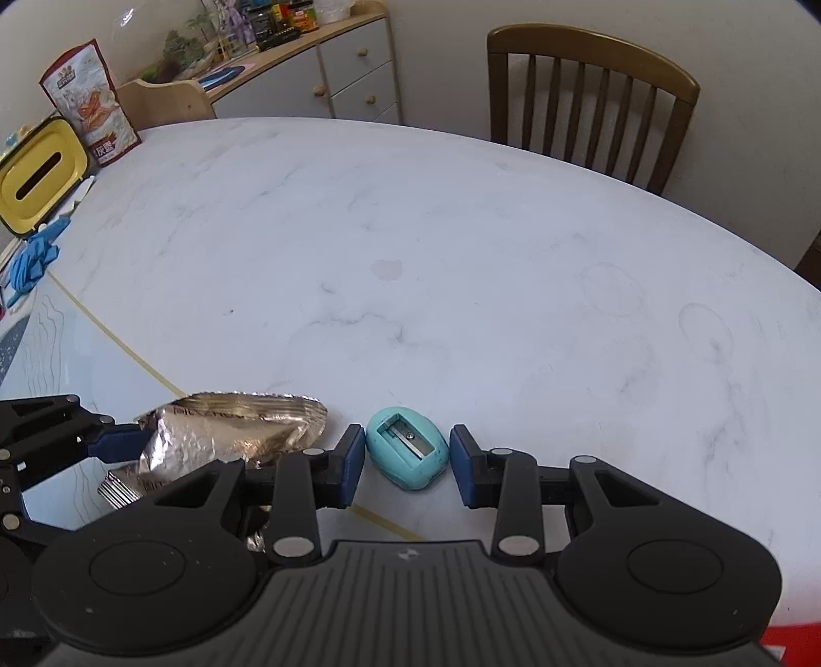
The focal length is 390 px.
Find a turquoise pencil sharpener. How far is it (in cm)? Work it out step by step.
Pixel: (406, 445)
Edges: (374, 414), (435, 477)
Apparent size = √((435 − 374)² + (477 − 414)²) = 88 px
Actual size ≈ 3.4 cm
Depth = focal length × actual size ÷ apparent size = 390 × 3.4 ÷ 88 = 15.1 cm
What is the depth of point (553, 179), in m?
0.276
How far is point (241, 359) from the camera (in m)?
0.214
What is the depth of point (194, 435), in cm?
13.6
